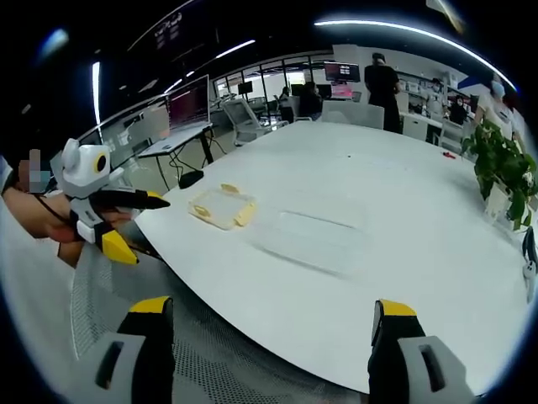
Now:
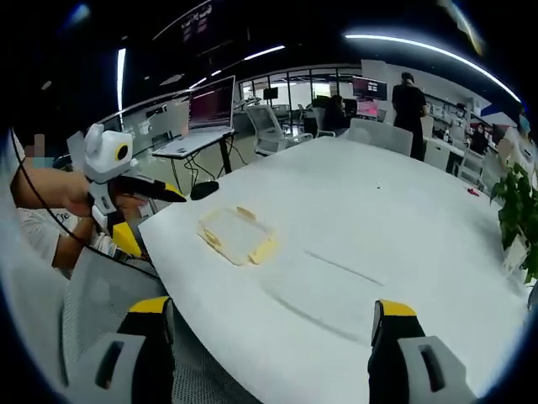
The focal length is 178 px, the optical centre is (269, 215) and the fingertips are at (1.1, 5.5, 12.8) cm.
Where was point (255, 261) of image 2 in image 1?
[241, 223]
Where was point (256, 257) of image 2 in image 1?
[241, 219]
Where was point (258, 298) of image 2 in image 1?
[246, 251]
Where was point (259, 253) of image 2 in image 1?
[243, 216]
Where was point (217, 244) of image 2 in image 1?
[207, 215]
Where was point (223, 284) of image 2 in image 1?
[214, 246]
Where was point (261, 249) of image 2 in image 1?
[245, 212]
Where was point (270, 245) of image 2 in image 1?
[252, 209]
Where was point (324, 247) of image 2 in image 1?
[301, 206]
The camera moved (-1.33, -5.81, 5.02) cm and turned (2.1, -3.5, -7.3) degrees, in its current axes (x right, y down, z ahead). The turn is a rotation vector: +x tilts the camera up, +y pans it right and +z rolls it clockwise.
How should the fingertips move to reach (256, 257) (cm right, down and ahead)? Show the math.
Match in image 1: (241, 219)
Lens distortion: small
Corrected for the turn = (241, 219) rotated by (-2.1, 3.5, 7.3) degrees = (251, 223)
Shift in y = 223 − 257 = -34 px
Pixels from centre = 223 − 215 = 8 px
Depth = (focal length × move down − pixels from centre × move ahead) / shift = (178 × (-5.81) − 8 × 5.02) / (-34) = (-1034.18 − 40.16) / (-34) = -1074.34 / (-34) = 31.6 cm
Right of the camera ≈ -2.4 cm
Down from the camera ≈ 7.6 cm
Offset = (right, down, depth) − fingertips = (-2.4, 7.6, 31.6) − (1.1, 5.5, 12.8) = (-3.5, 2.1, 18.8) cm
Between the fingers? no
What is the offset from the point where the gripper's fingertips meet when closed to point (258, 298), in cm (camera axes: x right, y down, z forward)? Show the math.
Match in image 1: (246, 251)
Lens distortion: too large to triangulate
Depth by eye ≈ 25.2 cm
Right of the camera ≈ -1.8 cm
Down from the camera ≈ 12.8 cm
Offset = (right, down, depth) − fingertips = (-1.8, 12.8, 25.2) − (1.1, 5.5, 12.8) = (-2.9, 7.3, 12.4) cm
Between the fingers? no
